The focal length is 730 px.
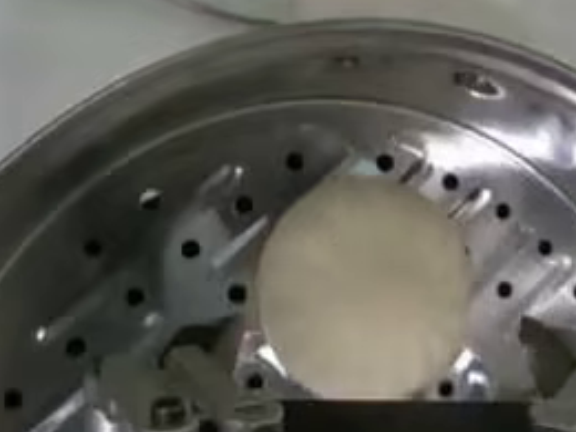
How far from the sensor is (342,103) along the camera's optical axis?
0.251 metres

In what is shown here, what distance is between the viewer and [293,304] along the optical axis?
0.768 ft

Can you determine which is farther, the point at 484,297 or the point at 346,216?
the point at 484,297

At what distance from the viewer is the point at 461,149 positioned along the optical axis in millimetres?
255

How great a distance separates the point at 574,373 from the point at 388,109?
0.113 m

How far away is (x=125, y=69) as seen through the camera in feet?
1.341

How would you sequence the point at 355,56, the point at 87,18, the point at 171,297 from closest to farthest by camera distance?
the point at 355,56, the point at 171,297, the point at 87,18

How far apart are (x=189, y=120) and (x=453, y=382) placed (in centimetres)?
13.5

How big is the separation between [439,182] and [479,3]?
0.066 m

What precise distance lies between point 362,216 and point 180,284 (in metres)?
0.074

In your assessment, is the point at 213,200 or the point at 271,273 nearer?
the point at 271,273

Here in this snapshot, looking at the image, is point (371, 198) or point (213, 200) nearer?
point (371, 198)

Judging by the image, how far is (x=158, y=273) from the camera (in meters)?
0.262

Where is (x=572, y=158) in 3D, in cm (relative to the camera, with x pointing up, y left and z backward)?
(1.9, -9.6, -23.6)

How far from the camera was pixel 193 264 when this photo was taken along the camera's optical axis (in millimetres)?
264

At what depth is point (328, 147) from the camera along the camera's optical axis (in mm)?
260

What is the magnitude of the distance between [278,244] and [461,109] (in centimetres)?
7.7

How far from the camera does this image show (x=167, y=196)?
260mm

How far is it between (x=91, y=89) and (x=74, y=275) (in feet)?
0.583

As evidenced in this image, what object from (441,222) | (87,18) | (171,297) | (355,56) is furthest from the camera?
(87,18)

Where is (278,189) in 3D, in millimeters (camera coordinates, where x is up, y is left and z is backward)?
(10, 3, -265)

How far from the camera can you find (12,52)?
40.2cm

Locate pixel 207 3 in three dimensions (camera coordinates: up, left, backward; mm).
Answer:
(122, 46, -414)
